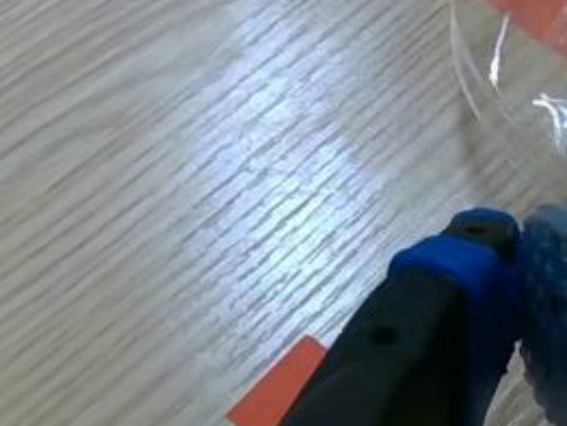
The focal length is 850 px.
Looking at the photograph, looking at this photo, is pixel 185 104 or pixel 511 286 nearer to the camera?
pixel 511 286

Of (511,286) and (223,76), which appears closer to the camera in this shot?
(511,286)

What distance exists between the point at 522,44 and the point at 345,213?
5.6cm

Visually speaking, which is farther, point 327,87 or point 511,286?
point 327,87

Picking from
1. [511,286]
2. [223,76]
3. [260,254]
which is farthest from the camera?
[223,76]

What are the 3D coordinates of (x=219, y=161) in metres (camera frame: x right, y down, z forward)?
(-0.012, -0.010, 0.175)

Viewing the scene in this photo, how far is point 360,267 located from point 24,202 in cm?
6.6

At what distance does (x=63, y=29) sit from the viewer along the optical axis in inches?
7.71

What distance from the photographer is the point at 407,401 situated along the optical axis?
0.083m

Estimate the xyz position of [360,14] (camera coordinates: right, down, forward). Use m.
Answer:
(0.017, -0.044, 0.190)

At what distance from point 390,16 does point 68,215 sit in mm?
79

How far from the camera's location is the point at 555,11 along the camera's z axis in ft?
0.605

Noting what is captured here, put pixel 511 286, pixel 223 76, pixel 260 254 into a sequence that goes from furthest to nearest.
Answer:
pixel 223 76 > pixel 260 254 > pixel 511 286

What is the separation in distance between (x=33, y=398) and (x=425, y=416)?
87 mm

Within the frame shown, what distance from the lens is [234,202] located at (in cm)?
17.0

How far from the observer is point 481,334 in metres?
0.110

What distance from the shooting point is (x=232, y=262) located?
0.164 m

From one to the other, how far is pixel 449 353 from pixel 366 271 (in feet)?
0.204

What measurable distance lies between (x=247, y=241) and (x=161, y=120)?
0.112ft

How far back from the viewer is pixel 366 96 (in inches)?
7.05

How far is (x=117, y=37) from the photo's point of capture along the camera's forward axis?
19.3cm

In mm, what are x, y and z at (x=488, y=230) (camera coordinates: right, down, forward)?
(29, 2, 118)

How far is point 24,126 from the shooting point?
18.4 cm
